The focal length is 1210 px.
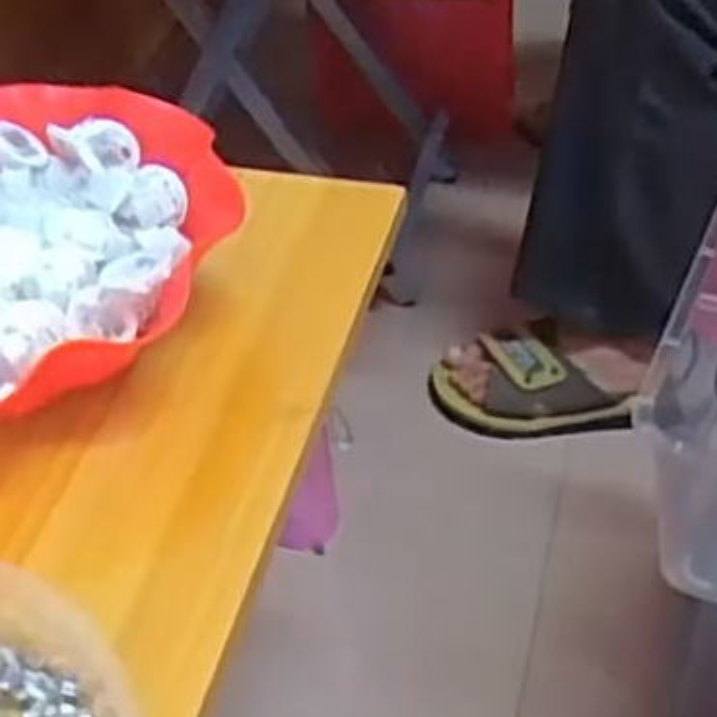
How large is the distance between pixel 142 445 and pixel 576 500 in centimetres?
67.2

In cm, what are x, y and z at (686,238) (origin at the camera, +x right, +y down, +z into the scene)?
(28.6, -10.6, 105.1)

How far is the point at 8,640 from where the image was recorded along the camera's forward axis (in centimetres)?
46.9

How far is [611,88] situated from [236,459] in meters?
0.618

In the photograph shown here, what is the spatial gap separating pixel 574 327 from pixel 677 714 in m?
0.408

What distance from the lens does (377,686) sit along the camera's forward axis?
3.480 ft

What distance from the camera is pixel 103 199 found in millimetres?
585

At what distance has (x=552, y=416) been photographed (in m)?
1.164

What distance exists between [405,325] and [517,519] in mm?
274

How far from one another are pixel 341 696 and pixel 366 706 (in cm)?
2.3

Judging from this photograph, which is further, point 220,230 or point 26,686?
point 220,230

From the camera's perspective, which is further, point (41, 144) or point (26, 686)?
point (41, 144)

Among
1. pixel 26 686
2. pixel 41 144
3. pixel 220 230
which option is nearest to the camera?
pixel 26 686

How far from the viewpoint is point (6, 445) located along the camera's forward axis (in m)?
0.552

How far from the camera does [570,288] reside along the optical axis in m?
1.129

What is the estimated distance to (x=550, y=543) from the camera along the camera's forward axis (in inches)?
44.36

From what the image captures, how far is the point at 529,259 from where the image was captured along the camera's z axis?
3.751 ft

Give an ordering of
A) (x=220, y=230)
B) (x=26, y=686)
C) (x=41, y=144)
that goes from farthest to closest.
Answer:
(x=41, y=144)
(x=220, y=230)
(x=26, y=686)

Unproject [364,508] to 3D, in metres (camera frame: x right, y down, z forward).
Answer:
(0.005, 0.136, 1.129)

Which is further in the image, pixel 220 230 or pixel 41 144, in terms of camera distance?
pixel 41 144

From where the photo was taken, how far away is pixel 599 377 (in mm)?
1173

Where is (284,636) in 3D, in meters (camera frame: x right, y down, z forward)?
(-0.064, 0.236, 1.066)

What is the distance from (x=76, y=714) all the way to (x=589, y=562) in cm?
74.4
